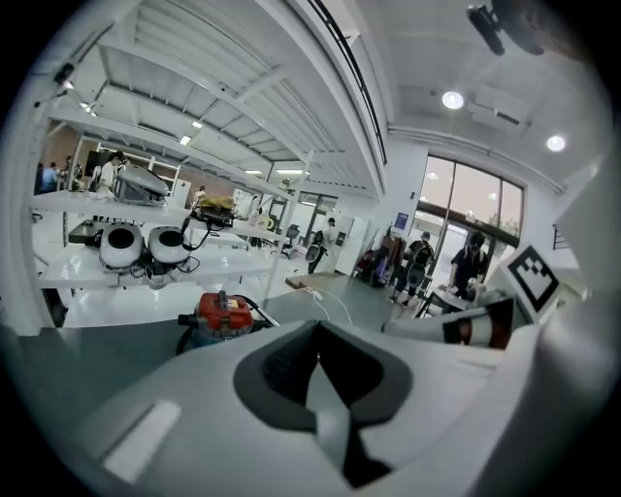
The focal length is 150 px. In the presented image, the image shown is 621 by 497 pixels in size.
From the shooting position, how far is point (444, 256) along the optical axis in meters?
3.399

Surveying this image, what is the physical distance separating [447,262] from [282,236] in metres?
4.609

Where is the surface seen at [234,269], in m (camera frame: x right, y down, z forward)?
(-0.706, 0.187, 1.198)

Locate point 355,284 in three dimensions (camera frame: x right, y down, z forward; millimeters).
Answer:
(966, 847, 3257)

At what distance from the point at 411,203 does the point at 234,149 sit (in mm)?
5535

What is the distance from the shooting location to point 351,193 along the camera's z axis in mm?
4610

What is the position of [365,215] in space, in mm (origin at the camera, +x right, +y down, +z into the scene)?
(1594, -1007, 4333)

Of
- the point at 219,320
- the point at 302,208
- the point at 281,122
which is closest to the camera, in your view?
the point at 219,320

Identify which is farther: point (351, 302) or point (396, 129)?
point (396, 129)

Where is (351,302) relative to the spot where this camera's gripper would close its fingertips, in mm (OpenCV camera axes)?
(602, 818, 2125)

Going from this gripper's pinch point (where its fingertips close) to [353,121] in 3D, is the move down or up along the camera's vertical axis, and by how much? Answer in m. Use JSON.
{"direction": "up", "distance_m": 1.784}

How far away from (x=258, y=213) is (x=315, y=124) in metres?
1.925

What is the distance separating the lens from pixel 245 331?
0.643 m

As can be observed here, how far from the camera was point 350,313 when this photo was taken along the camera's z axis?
186.1cm

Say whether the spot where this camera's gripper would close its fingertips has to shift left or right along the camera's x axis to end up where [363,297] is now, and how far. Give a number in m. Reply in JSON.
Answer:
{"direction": "right", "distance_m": 0.930}

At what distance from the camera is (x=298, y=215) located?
19.694 ft

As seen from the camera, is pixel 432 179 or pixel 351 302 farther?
pixel 432 179

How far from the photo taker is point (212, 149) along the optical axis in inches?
137.39

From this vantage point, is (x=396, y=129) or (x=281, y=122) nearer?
(x=281, y=122)

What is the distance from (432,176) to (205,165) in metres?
5.462

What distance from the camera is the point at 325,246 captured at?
4.130m

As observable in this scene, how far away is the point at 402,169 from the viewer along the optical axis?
3.797 m

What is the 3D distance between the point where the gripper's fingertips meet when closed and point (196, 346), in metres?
0.932

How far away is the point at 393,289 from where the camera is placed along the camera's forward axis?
12.645 ft

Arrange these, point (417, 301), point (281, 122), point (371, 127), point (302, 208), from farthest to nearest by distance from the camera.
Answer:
point (302, 208), point (417, 301), point (281, 122), point (371, 127)

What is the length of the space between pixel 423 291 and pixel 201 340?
177.33 inches

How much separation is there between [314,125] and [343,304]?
2996mm
